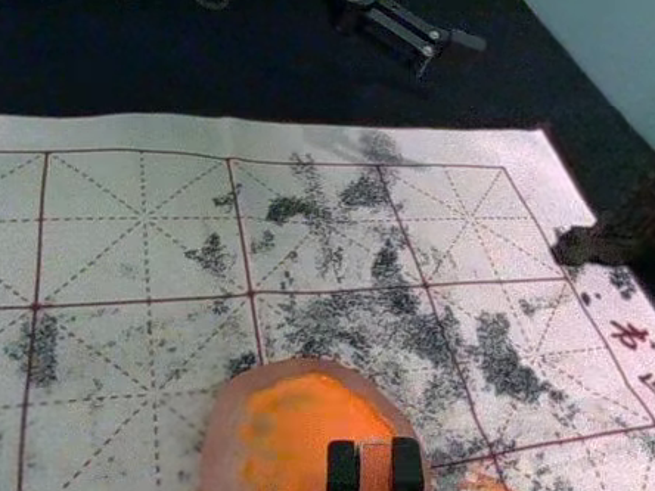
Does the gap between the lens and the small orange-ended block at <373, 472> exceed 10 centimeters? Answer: yes
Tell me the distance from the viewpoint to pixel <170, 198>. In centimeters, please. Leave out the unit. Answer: 32.3
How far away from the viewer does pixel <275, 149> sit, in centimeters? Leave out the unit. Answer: 37.0
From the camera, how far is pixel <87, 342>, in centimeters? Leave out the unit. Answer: 25.9
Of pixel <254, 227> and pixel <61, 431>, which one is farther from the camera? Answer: pixel <254, 227>
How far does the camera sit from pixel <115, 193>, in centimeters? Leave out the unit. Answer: 31.7
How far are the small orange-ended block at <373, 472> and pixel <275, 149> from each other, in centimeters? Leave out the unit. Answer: 25.1
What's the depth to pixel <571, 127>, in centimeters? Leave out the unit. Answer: 46.7
